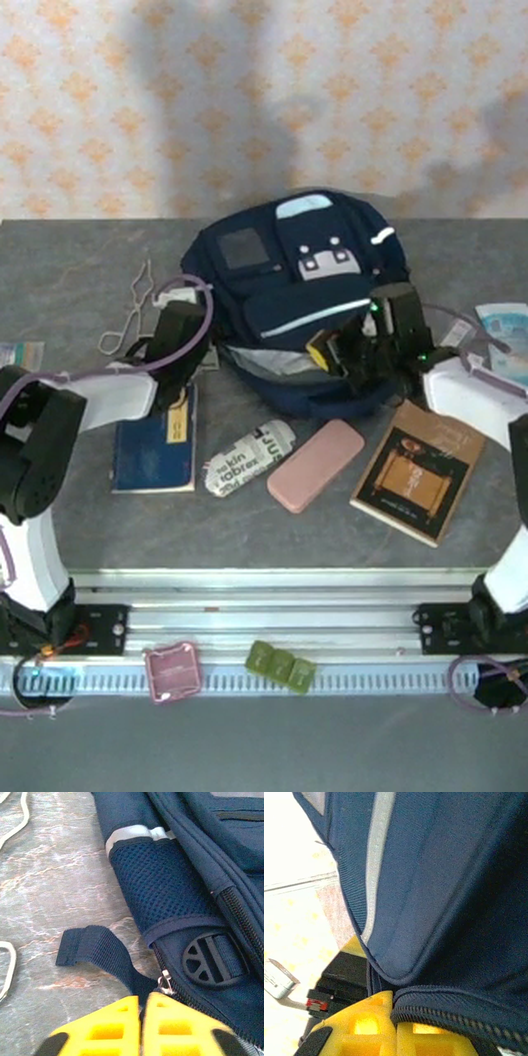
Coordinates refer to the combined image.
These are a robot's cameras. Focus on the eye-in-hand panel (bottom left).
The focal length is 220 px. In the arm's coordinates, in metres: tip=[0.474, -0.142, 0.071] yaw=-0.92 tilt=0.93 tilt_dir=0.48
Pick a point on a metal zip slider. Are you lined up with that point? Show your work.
Metal zip slider: at (163, 983)
Spot straight below the gripper: (128, 1015)
Gap right in the image ≈ 0.015 m
Gap up in the image ≈ 0.015 m
Image right, in the arm's axes = (cos(yaw), sin(yaw)) = (cos(-0.92), sin(-0.92)) = (0.606, -0.796)
Image up, in the arm's axes = (-sin(yaw), cos(yaw)) = (0.796, 0.606)
Move = gap right × image right + gap up × image up = 0.015 × (0.606, -0.796) + 0.015 × (0.796, 0.606) = (0.021, -0.003) m
Goal = tip + move = (0.474, -0.142) + (0.021, -0.003) = (0.495, -0.145) m
Length of the move = √(0.021² + (-0.003)²) = 0.021 m
Lined up (within 0.02 m)? 0.021 ≥ 0.02, so no
